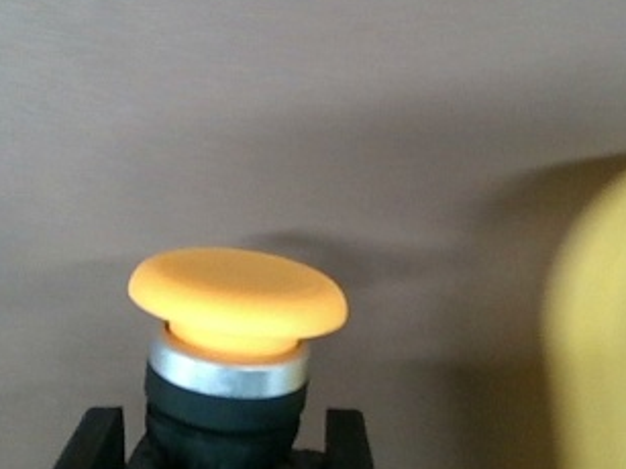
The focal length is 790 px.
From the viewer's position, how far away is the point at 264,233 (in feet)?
0.621

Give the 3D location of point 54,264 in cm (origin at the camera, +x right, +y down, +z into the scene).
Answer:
(-6.3, 0.7, 19.0)

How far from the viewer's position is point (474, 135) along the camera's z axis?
7.25 inches

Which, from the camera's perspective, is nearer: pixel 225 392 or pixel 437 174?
pixel 225 392

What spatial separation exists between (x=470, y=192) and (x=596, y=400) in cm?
5.2

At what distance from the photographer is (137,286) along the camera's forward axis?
13.2cm

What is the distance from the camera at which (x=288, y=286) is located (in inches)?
5.31

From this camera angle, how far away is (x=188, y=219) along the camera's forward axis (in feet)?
0.619

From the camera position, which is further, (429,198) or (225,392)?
(429,198)

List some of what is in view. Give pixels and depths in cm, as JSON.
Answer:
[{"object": "yellow-orange cap", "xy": [233, 313], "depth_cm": 12.5}]

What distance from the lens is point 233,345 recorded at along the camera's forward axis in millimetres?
130

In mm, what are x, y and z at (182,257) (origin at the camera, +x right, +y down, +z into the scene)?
(-23, 4, 141)

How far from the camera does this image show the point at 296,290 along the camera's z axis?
133 mm

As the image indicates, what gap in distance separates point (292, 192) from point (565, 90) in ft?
0.221

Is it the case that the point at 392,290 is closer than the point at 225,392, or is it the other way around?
the point at 225,392

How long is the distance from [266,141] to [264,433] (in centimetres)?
7.6

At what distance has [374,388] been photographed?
0.643 feet

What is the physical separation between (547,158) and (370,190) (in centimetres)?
4.2
